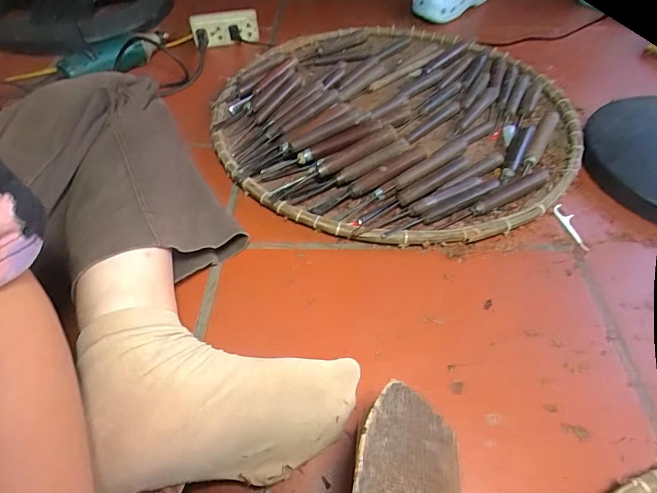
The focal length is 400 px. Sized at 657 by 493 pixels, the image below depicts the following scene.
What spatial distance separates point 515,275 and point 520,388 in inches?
5.03

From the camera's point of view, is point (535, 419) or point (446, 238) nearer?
point (535, 419)

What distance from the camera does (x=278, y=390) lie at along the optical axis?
29.7cm

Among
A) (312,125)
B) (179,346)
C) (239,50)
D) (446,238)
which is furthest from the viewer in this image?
(239,50)

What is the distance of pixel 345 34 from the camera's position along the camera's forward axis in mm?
787

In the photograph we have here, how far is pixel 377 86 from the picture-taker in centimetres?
68.2

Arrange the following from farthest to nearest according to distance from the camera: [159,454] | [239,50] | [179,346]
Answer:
[239,50]
[179,346]
[159,454]

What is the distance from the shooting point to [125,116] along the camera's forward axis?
416 millimetres

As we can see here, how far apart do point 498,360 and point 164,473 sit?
11.61 inches

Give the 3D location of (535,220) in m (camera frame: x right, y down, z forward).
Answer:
(0.249, -0.031, 0.479)

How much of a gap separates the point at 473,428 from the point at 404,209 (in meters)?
0.25

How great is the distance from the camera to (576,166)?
0.52 meters

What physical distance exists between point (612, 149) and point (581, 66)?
323 millimetres

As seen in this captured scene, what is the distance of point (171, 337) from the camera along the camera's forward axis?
299 mm

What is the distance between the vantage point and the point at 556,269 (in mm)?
440

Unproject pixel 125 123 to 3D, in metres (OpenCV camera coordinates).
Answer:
(-0.210, -0.127, 0.411)

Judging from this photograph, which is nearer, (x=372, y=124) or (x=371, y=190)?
(x=371, y=190)

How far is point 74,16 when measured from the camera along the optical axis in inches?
32.04

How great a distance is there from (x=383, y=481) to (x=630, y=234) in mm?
441

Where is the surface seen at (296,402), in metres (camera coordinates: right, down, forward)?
(-0.025, 0.119, 0.303)

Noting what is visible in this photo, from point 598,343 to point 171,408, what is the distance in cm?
38.2

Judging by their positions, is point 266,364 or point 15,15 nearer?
point 266,364

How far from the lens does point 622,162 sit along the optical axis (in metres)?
0.51
